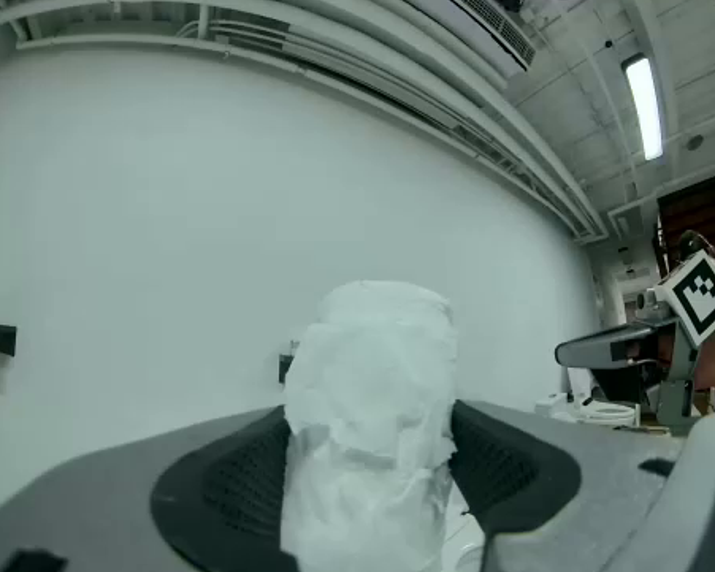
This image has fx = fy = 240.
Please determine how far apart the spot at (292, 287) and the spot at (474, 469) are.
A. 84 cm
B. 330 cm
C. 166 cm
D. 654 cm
A
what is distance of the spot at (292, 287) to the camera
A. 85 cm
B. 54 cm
A
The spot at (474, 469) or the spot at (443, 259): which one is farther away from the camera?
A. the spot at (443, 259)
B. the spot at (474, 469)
A
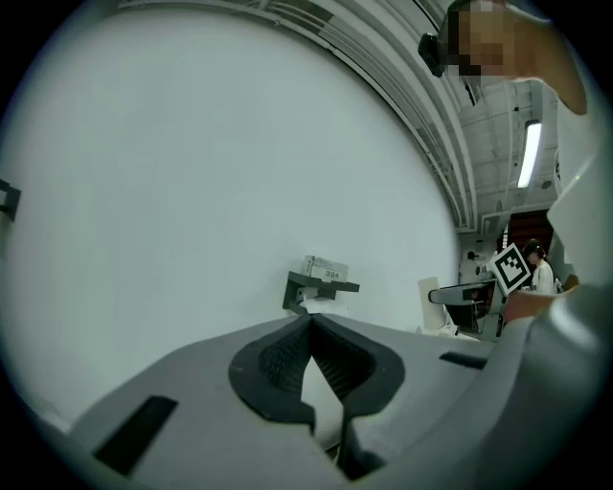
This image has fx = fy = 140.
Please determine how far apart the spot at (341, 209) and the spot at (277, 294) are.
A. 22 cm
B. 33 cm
B
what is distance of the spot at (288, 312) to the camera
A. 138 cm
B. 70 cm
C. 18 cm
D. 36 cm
D
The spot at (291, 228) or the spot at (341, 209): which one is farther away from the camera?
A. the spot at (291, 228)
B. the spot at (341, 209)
B
